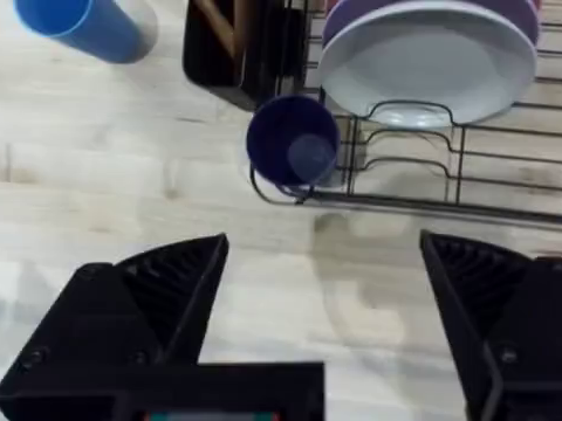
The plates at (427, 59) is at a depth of 14.0 in.
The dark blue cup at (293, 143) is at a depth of 17.3 in.
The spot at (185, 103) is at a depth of 19.1 in.
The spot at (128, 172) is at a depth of 19.6 in.
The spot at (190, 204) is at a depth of 19.1 in.
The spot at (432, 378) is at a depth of 17.2 in.
